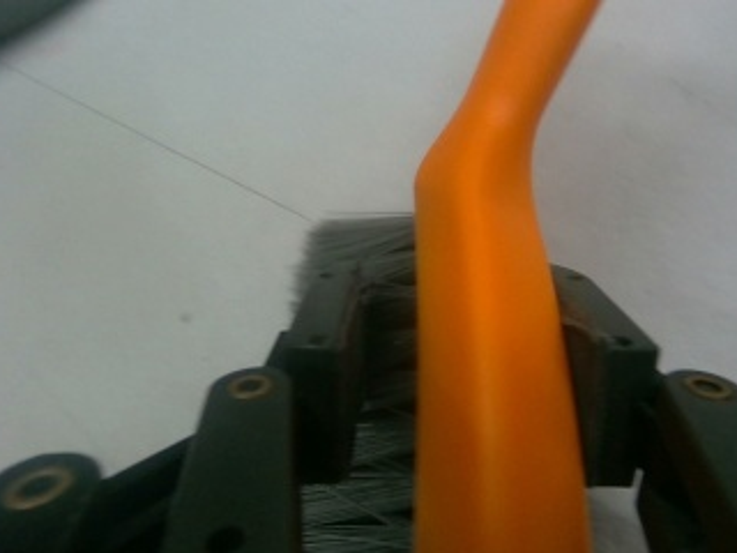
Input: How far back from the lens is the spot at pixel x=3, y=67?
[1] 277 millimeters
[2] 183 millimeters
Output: [1]
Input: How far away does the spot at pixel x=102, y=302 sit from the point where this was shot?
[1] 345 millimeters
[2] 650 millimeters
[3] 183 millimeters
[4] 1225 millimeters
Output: [3]
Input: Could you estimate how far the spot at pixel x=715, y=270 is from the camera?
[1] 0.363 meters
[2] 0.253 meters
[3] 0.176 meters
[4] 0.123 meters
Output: [4]
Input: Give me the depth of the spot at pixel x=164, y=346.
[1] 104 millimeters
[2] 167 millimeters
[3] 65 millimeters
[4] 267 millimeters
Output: [2]
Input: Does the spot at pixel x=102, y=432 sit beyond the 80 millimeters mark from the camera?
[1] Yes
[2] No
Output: [1]
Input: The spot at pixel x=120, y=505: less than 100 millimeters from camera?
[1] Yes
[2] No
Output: [1]
